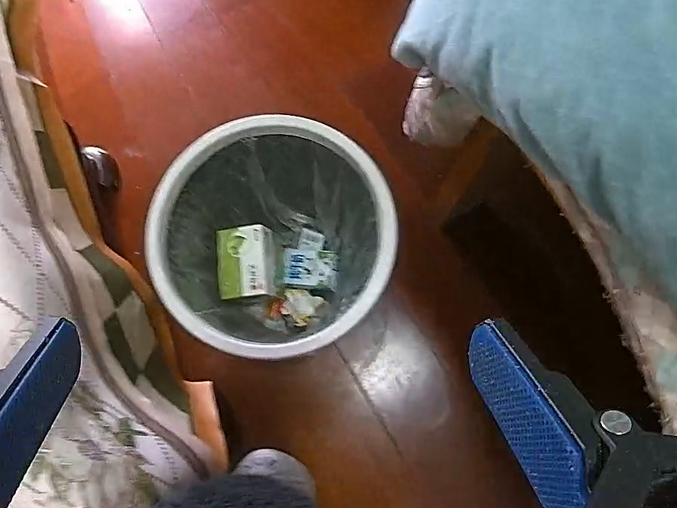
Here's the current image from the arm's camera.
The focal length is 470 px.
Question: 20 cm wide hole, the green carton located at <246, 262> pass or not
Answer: Yes.

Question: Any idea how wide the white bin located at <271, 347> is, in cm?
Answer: ~25.3 cm.

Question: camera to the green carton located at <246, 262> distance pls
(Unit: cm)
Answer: ~55.7 cm.

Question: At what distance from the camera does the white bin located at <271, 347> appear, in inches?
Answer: ~16.2 in.

